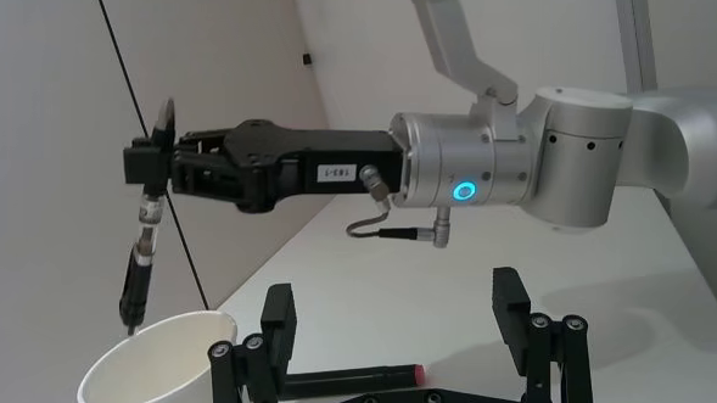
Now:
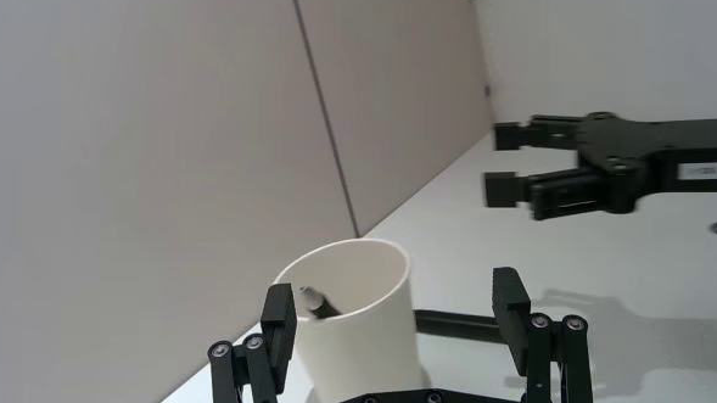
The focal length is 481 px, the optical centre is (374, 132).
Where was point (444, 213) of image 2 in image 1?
[297, 277]
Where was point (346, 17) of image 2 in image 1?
[182, 90]
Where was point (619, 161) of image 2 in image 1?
moved
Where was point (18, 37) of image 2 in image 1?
out of view
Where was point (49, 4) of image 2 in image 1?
out of view
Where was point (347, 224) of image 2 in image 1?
[194, 303]
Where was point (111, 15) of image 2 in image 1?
out of view
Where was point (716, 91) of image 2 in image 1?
hidden
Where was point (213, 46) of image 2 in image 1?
[25, 126]
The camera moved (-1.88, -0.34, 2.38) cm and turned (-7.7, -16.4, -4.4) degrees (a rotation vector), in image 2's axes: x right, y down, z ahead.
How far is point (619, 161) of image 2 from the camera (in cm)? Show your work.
In image 1: it moved, so can't triangulate
Depth ≈ 24.3 cm
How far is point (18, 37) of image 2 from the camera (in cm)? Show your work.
In image 1: out of view, so can't triangulate
Depth ≈ 30.9 cm
